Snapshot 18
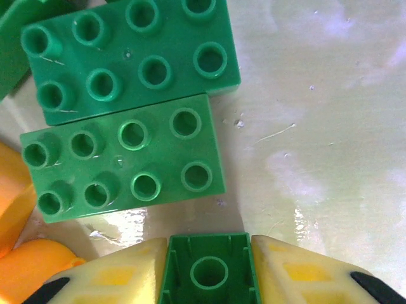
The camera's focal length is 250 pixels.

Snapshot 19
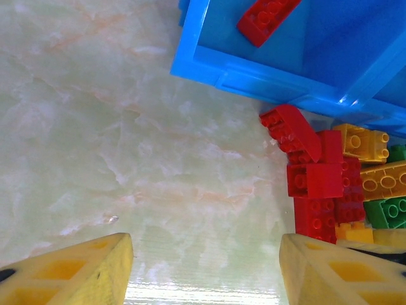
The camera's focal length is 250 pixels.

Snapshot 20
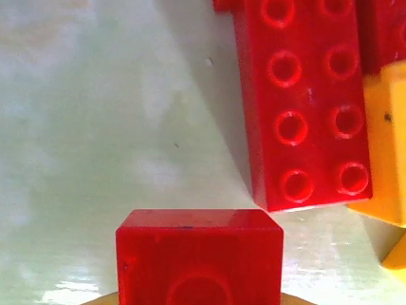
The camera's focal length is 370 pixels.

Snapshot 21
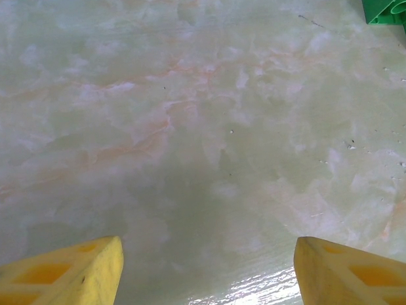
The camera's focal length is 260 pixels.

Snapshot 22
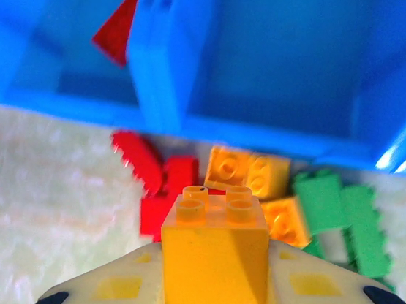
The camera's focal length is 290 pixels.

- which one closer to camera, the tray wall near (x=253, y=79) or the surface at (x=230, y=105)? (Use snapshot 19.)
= tray wall near (x=253, y=79)
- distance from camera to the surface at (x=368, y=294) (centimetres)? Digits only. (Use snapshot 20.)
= 12.9
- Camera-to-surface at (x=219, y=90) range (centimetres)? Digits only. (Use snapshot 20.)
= 12.4
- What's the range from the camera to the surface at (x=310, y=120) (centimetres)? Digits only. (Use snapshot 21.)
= 18.2
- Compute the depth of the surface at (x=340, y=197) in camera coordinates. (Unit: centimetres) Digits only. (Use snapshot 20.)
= 10.6
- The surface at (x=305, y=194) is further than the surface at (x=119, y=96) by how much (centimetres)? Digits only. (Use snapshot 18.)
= 2.1
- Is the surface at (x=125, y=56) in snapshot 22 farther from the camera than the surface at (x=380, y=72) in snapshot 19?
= Yep
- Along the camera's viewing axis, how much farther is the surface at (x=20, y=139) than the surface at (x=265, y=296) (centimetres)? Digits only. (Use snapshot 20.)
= 5.4
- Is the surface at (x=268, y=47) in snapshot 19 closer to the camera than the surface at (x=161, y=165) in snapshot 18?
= Nope
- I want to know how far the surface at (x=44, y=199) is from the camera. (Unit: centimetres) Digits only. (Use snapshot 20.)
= 12.0
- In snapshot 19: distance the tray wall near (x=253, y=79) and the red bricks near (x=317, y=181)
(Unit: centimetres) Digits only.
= 10.9
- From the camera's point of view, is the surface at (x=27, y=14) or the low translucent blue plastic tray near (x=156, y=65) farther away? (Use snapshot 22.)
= surface at (x=27, y=14)
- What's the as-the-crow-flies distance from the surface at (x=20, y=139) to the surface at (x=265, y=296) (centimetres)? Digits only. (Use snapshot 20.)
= 9.3
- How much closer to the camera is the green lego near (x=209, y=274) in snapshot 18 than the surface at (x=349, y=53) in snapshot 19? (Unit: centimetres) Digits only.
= 11.9
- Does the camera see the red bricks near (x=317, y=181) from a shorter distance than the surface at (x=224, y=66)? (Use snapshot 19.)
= Nope
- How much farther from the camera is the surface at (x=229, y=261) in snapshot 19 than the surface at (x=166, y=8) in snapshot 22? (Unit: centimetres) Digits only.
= 7.4
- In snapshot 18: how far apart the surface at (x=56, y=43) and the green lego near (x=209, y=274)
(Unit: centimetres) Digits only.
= 8.8
